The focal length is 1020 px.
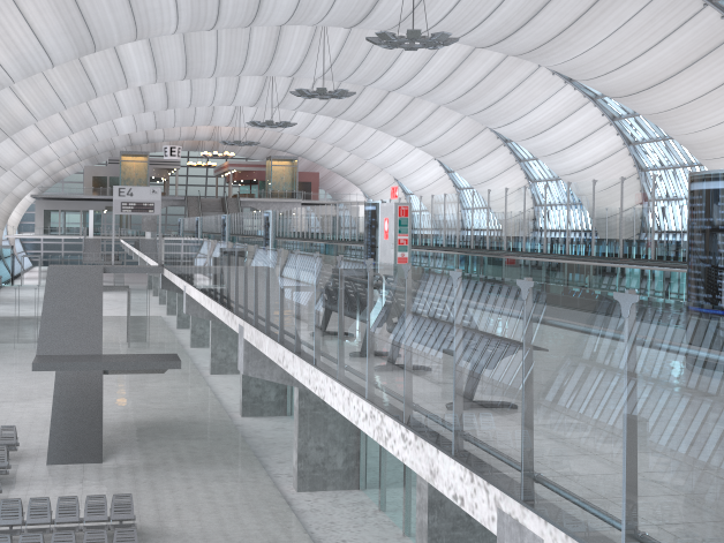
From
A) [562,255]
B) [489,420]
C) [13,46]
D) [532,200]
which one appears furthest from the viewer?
[13,46]

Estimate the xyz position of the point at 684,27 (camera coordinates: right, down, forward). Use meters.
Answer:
(15.62, -11.86, 49.41)

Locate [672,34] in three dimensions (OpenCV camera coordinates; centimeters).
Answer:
(1521, -1163, 4989)

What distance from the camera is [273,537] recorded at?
2096cm

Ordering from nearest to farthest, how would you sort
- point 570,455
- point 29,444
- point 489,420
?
point 570,455 < point 489,420 < point 29,444

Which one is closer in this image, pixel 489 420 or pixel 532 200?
pixel 489 420

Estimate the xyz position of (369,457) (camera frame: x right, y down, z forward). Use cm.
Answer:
(17, 441, 2459)

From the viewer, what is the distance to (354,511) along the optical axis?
921 inches

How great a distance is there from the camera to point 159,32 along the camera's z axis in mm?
49543

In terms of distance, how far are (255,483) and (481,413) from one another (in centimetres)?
2060

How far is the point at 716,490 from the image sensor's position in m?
3.40

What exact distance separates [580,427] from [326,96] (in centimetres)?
5805

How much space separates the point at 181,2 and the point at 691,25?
24.4m

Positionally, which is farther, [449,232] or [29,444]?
[29,444]

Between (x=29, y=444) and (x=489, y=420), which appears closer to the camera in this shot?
(x=489, y=420)

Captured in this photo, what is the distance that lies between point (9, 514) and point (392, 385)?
1525 centimetres

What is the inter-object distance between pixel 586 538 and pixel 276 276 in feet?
25.4

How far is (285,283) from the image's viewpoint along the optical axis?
36.5ft

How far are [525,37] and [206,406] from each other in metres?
27.0

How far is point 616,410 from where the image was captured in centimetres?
404

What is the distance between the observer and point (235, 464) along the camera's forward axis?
89.7 feet

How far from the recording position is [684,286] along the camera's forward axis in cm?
1211

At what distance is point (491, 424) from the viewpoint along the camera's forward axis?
530 cm
